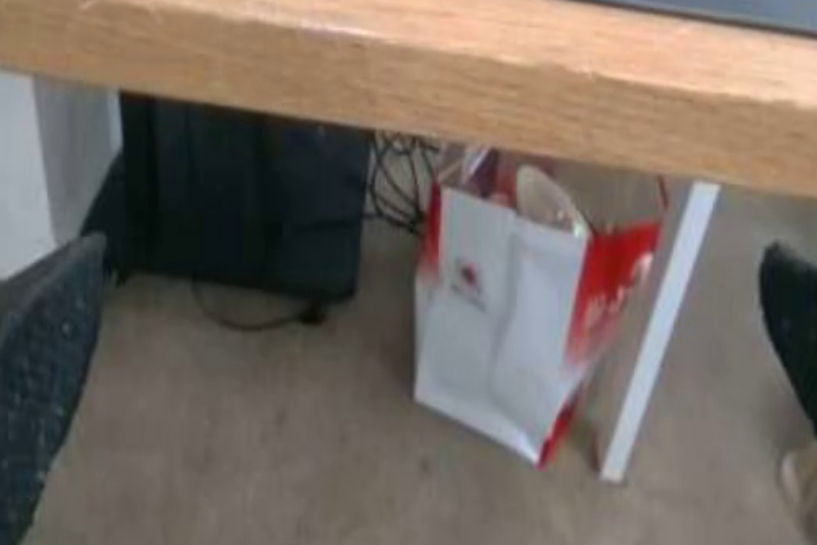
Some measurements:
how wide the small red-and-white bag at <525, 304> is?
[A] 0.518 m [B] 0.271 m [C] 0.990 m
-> B
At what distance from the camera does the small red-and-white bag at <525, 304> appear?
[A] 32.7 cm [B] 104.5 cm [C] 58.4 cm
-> B
